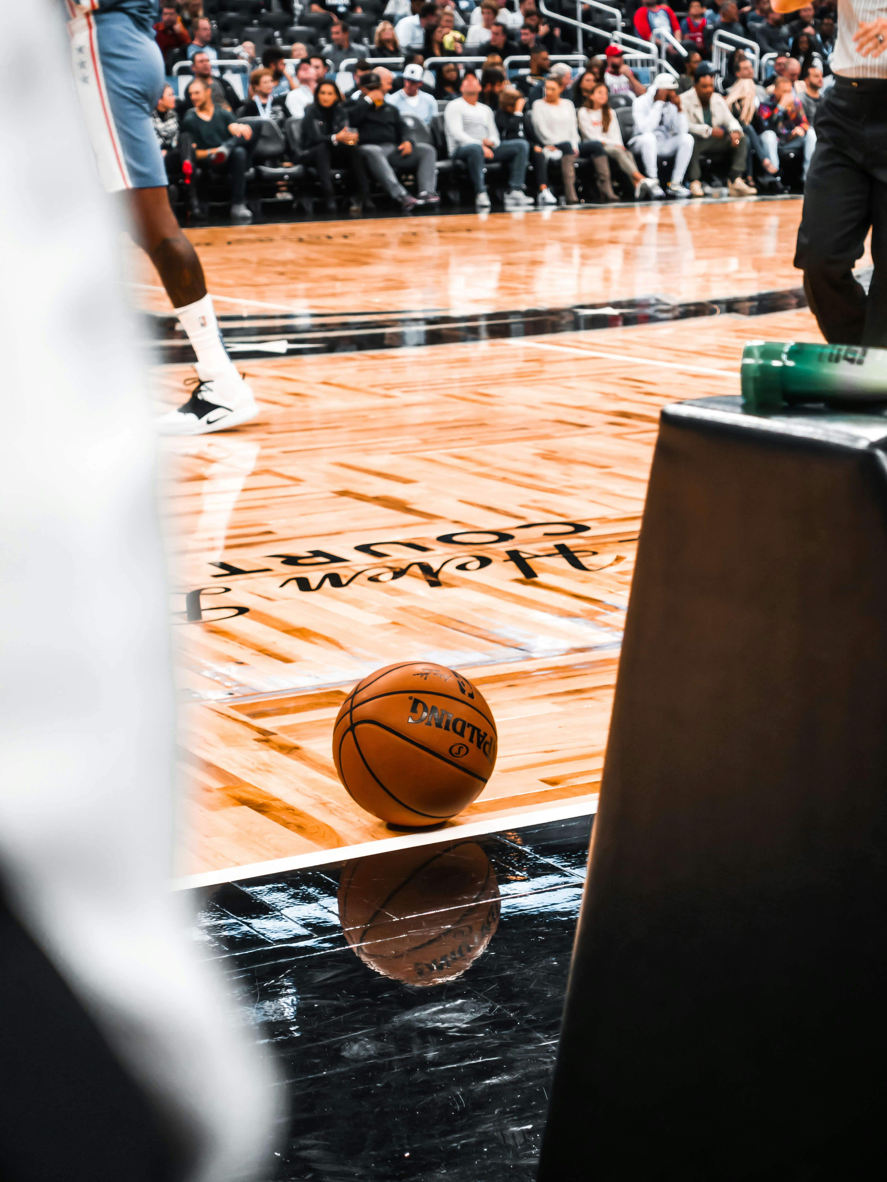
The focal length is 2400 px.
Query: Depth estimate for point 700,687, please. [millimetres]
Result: The estimated depth of point 700,687 from the camera is 2937 millimetres.
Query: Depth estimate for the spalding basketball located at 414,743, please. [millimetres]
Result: The estimated depth of the spalding basketball located at 414,743 from the camera is 3621 millimetres.
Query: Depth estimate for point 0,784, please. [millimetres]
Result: The estimated depth of point 0,784 from the camera is 2396 millimetres.
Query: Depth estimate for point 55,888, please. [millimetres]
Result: The estimated depth of point 55,888 from the camera is 2405 millimetres.
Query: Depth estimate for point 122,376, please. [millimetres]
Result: The estimated depth of point 122,376 from the camera is 2408 millimetres.
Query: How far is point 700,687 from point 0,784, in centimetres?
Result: Going straight from point 700,687 to point 0,784 covers 93.4 centimetres.
